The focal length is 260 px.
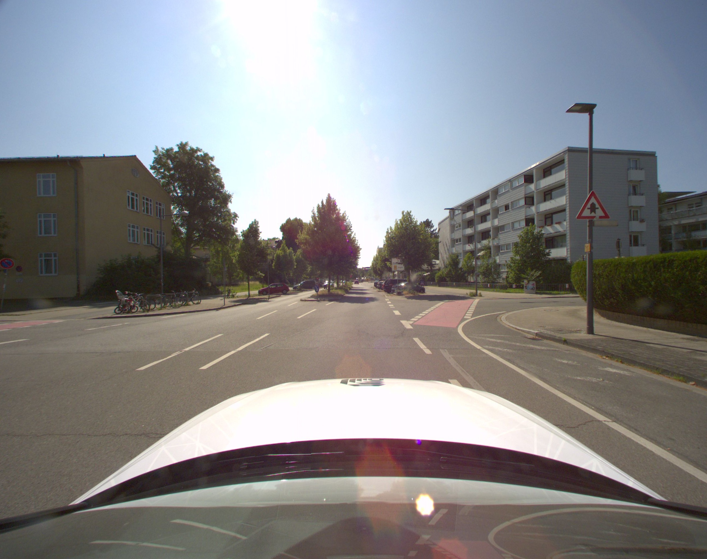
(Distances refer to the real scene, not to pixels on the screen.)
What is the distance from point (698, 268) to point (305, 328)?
960 centimetres

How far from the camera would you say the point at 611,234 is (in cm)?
2754

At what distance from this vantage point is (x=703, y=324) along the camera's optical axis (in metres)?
6.10

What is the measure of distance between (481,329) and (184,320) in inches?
453

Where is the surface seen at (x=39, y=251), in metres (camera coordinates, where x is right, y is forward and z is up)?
(-29.05, 24.09, 2.37)

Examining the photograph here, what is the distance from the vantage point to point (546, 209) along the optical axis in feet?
97.7

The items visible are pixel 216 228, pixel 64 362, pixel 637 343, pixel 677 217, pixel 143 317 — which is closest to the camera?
pixel 64 362

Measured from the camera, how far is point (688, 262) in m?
5.92

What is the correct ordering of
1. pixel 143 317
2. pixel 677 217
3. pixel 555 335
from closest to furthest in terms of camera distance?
pixel 555 335, pixel 143 317, pixel 677 217

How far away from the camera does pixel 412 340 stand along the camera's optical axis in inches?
259

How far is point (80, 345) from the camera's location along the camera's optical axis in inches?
264

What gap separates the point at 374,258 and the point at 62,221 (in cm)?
4770

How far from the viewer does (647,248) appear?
27883 mm

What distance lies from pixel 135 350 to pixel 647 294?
12666 millimetres

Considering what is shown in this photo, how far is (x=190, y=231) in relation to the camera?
37.3m

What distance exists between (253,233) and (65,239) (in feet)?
54.5

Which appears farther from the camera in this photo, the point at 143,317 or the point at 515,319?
the point at 143,317

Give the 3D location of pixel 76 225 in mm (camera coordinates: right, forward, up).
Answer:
(-25567, 23975, 4703)

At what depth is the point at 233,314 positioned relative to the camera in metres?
12.6

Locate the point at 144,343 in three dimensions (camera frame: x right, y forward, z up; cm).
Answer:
(-547, 675, -164)

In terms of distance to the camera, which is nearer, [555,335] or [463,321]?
[555,335]

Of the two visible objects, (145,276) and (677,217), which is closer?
(145,276)

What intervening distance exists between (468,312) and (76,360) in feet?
40.2
